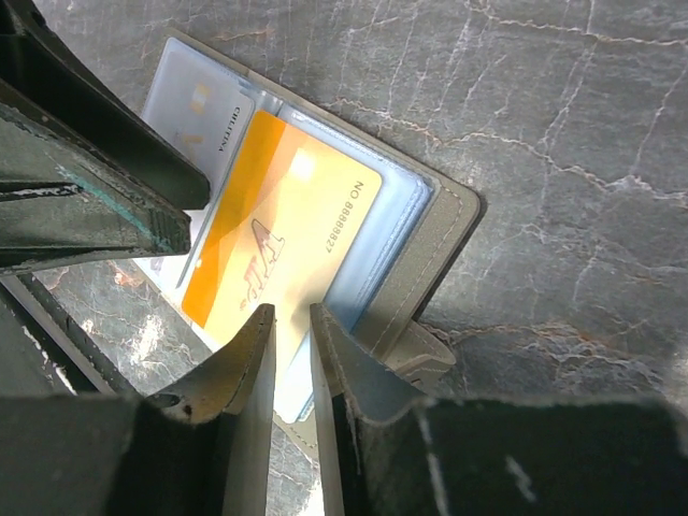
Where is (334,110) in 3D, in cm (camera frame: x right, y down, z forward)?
(-0.3, -5.0, 15.8)

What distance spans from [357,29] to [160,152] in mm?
79

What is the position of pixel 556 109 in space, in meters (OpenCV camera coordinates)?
(0.053, -0.038, 0.123)

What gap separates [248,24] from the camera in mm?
177

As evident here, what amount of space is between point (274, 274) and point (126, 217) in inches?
2.03

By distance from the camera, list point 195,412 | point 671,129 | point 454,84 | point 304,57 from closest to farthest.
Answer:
point 195,412, point 671,129, point 454,84, point 304,57

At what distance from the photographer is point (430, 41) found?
14.0cm

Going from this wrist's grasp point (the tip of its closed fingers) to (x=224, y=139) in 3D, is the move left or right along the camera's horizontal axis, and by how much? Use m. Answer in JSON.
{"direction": "left", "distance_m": 0.029}

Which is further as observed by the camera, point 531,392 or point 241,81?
point 241,81

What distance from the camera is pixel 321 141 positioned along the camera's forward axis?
150 mm

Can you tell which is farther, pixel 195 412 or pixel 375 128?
pixel 375 128

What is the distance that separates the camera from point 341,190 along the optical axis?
145 millimetres

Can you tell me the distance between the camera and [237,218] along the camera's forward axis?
16.8 cm

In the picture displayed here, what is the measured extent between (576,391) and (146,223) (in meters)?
0.13

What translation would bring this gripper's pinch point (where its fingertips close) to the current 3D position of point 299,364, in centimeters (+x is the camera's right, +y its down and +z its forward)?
(0.1, 1.8, 0.8)

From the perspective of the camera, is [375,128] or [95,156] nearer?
[95,156]

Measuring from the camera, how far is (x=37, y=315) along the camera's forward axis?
28.6 cm

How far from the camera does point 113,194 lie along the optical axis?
12.8 cm

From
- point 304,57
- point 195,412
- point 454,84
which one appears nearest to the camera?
point 195,412

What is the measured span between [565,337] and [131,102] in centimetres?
21.0

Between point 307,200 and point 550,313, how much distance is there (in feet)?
0.25

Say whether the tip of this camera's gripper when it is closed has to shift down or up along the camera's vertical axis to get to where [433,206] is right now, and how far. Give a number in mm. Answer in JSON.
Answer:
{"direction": "up", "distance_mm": 33}

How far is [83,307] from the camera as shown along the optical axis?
0.24 metres

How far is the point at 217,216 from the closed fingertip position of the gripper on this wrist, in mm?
52

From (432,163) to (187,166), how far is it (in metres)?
0.09

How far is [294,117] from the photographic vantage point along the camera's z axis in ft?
0.52

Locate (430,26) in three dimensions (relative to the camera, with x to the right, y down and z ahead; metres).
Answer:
(0.025, -0.069, 0.140)
